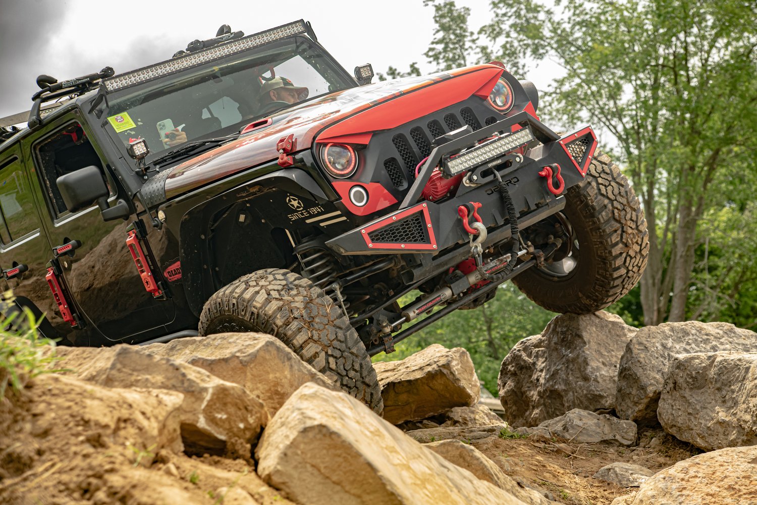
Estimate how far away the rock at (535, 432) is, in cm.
573.0
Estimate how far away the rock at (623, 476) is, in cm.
463.7
